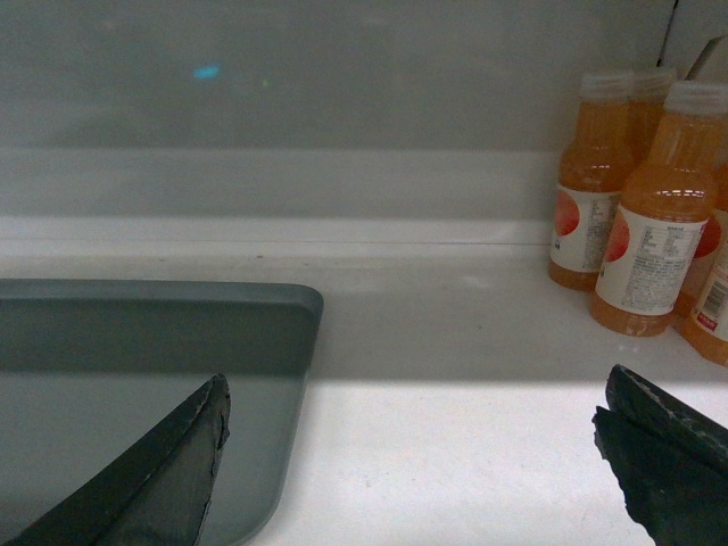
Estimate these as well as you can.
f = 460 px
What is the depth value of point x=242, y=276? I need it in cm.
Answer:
47.7 cm.
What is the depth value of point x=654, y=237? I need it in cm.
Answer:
34.1 cm.
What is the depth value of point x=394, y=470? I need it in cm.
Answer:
26.9 cm.
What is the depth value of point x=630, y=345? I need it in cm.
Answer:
37.7 cm.
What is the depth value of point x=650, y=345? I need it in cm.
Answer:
37.5 cm.
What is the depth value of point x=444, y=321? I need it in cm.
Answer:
40.9 cm.
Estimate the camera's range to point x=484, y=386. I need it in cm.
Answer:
33.5 cm.
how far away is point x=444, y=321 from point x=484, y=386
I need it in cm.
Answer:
8.6 cm.
